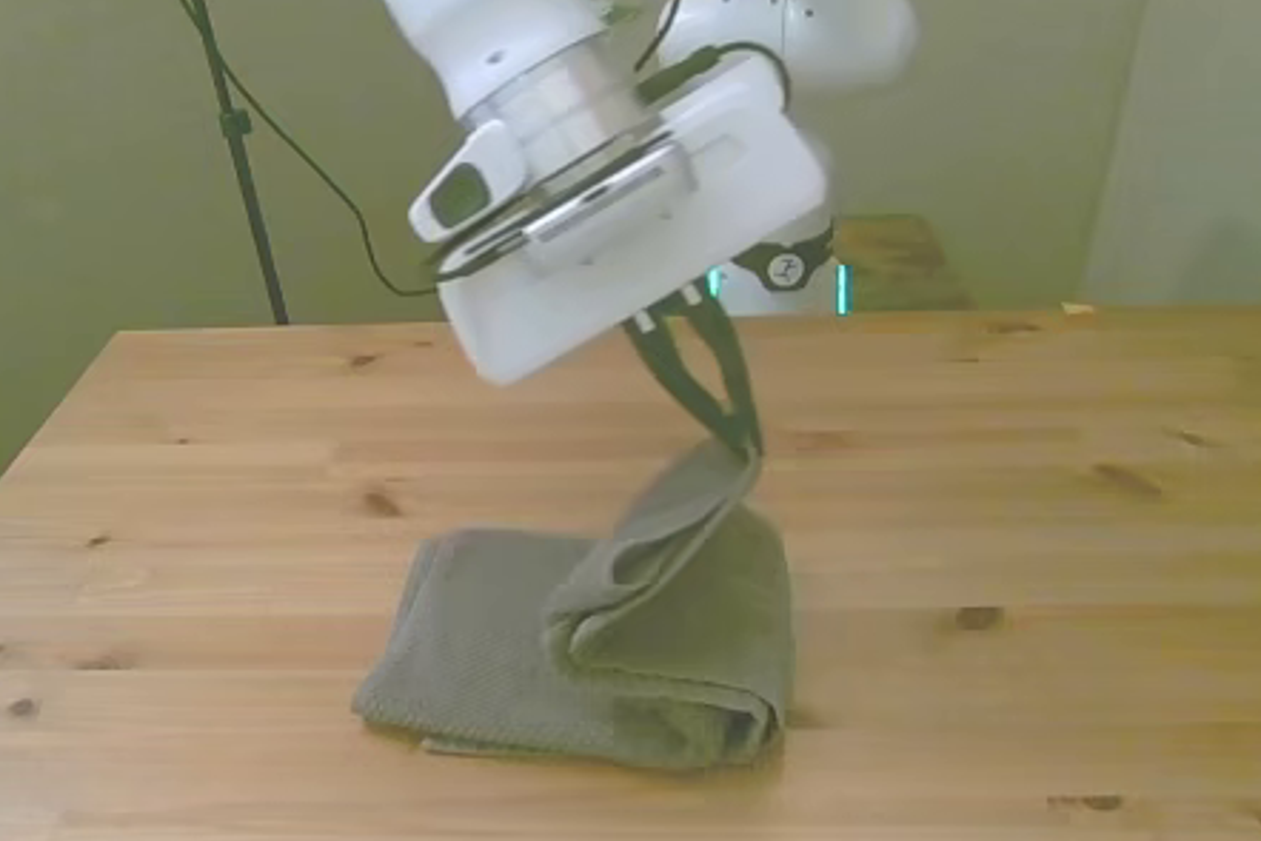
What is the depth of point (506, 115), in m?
0.521
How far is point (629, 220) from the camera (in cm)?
55.6
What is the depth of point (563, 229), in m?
0.559
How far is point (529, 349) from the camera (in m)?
0.570
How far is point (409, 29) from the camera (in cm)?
53.0
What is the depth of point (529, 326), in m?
0.567
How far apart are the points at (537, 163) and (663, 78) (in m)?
0.081
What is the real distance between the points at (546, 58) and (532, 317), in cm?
12.7
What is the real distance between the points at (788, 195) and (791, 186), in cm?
0.4
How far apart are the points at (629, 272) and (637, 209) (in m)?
0.031
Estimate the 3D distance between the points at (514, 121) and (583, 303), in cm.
9.7
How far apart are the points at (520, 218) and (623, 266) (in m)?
0.057
